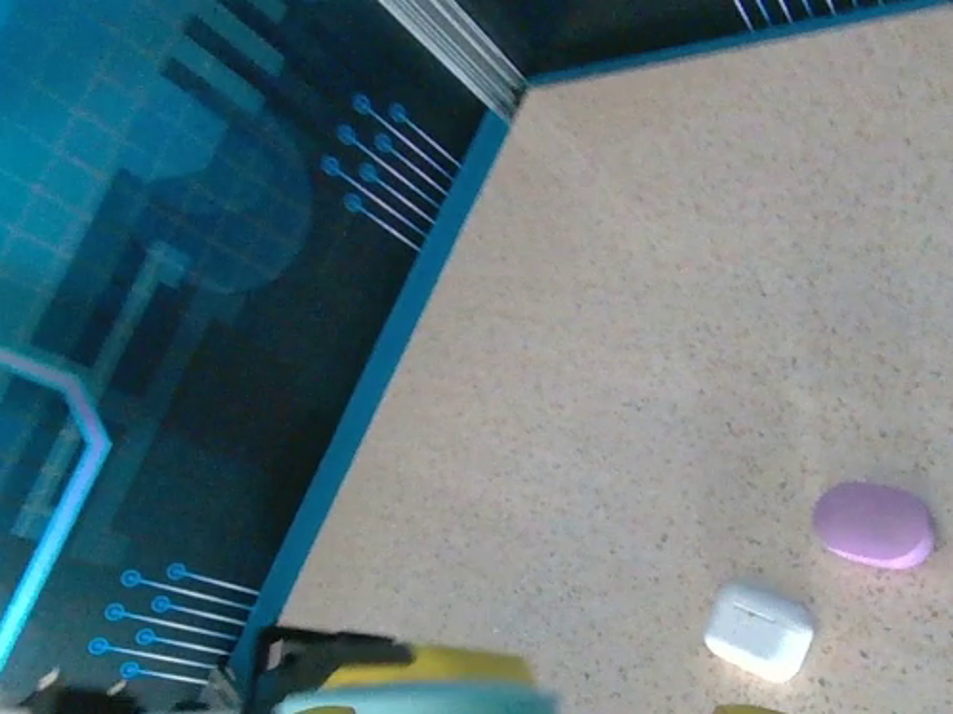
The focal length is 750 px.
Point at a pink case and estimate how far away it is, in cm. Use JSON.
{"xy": [873, 525], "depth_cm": 38.6}
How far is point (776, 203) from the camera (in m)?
0.534
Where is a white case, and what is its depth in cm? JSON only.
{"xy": [759, 632], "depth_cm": 40.9}
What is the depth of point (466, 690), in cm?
13.7
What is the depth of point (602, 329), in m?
0.606
